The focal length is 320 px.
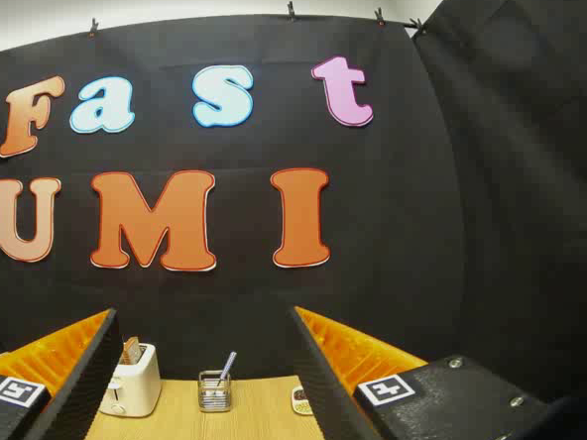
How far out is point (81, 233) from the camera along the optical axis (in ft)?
2.48

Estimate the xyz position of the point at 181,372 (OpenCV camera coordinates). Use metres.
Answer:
(-0.261, 0.477, 0.746)

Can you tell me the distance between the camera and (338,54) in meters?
0.98

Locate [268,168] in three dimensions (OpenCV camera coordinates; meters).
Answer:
(-0.065, -0.155, 0.855)

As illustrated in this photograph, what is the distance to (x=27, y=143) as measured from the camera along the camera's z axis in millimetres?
774

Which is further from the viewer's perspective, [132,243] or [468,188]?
[468,188]

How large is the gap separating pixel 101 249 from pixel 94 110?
0.51m

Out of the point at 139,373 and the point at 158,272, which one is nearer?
the point at 139,373

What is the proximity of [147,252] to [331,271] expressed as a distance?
479 millimetres

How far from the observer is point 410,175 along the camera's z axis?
3.016ft

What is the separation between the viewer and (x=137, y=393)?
1.629ft

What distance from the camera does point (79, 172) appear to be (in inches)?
30.70

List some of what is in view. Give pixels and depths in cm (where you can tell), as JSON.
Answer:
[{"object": "white toaster", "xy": [133, 384], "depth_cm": 49.6}, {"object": "small wire holder", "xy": [214, 390]}]

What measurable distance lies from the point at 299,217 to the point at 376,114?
1.469ft

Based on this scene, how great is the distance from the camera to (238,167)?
0.84m

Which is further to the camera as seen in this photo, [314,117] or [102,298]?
[314,117]

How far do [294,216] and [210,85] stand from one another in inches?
20.13

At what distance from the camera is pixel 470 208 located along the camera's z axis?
0.90 meters
